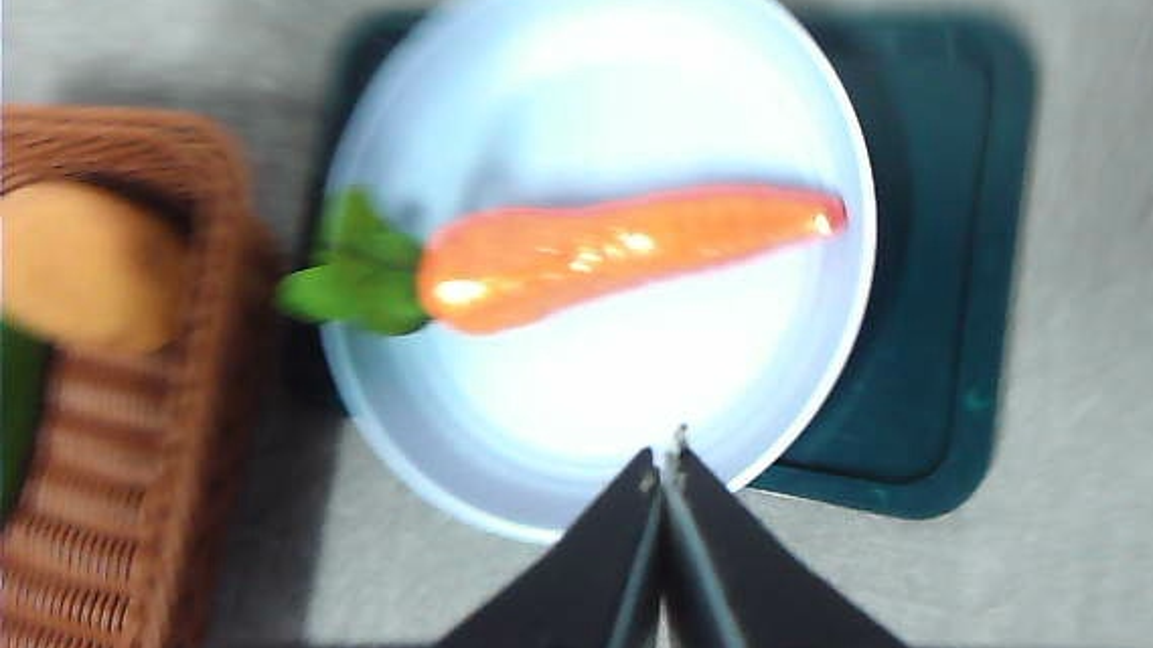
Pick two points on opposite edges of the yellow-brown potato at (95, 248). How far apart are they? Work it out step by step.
Actual size ≈ 6.1 cm
Endpoints: (95, 187), (95, 355)
Size in the image = 355 - 187 = 168 px
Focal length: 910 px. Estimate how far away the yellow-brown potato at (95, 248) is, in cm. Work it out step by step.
Distance from the camera = focal length · actual size / size in the image = 910 · 6.1 / 168 = 33.0 cm
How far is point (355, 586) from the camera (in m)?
0.346
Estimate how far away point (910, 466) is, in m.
0.282
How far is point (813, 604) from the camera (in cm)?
8.7
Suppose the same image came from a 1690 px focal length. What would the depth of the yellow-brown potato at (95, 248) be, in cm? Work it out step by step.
Distance from the camera = focal length · actual size / size in the image = 1690 · 6.1 / 168 = 61.4 cm
